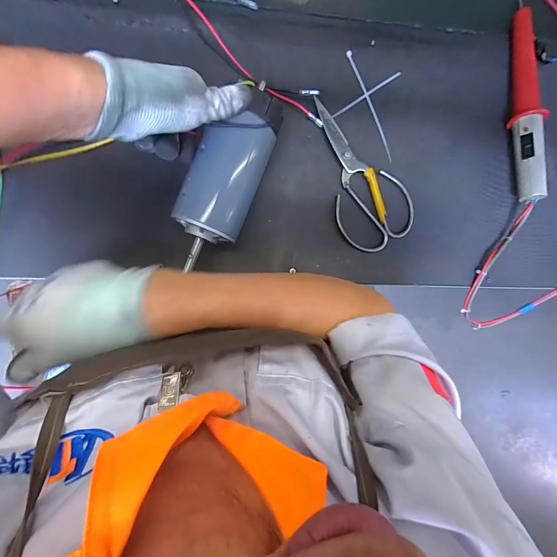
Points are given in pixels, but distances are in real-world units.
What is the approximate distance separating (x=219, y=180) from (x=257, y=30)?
22.3 centimetres

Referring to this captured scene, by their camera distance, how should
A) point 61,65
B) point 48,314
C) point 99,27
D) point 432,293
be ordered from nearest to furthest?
point 61,65 → point 48,314 → point 99,27 → point 432,293

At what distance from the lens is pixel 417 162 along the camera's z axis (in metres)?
0.408

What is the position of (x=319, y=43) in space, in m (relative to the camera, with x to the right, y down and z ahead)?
(0.053, -0.299, 0.399)

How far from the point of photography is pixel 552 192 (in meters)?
0.444

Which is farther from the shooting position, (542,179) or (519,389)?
(519,389)

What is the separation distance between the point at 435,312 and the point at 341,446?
1.168m

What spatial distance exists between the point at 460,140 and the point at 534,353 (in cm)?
128.6

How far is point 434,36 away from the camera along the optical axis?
1.369 ft

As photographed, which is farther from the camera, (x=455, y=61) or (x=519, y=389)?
(x=519, y=389)

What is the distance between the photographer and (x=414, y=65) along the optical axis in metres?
0.412

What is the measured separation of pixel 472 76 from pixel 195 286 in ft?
1.536

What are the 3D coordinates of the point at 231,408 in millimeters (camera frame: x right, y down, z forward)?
(-28, 79, 185)

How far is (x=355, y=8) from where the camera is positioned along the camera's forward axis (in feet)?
1.334

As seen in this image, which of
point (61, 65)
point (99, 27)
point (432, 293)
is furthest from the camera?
point (432, 293)

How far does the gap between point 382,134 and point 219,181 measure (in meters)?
0.236

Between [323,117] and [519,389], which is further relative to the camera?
[519,389]

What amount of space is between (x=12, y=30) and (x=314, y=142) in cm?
36.7

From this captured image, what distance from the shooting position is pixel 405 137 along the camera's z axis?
407 millimetres

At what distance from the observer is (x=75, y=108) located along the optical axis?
21.4cm

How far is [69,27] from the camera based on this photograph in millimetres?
381

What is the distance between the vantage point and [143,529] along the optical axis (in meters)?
0.134

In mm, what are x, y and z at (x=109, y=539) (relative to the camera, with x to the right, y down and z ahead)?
(-64, 100, 117)
